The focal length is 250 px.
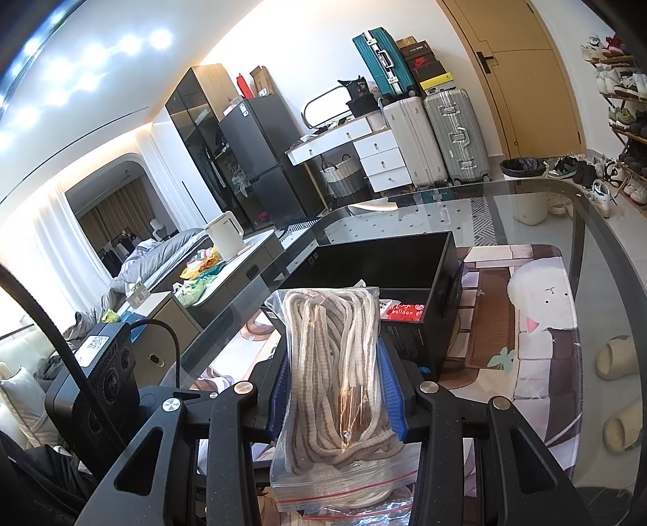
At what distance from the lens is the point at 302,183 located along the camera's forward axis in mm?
2310

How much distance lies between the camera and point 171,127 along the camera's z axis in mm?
2331

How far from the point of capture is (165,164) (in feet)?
9.19

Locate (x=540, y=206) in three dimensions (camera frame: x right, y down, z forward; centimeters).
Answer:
(37.0, -13.4, 32.0)

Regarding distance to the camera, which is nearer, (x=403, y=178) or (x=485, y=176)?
(x=485, y=176)

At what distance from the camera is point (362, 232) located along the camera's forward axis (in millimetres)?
526

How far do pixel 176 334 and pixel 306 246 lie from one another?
554mm

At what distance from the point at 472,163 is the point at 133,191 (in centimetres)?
534.8

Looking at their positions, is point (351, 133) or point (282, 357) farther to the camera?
point (351, 133)

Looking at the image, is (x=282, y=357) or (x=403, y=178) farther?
(x=403, y=178)

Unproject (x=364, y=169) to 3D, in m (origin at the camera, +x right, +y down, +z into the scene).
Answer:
(0.255, -1.000, 2.067)

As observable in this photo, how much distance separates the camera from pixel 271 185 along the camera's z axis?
7.654 ft

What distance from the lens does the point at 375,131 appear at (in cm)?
164.2

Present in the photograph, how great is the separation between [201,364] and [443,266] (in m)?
0.38

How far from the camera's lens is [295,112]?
2148 millimetres

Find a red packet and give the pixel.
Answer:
[402,311]

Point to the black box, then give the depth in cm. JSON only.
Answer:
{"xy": [445, 259], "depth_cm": 18.9}

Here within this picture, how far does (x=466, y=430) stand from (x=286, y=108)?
9.361ft

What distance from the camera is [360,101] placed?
154.1 centimetres
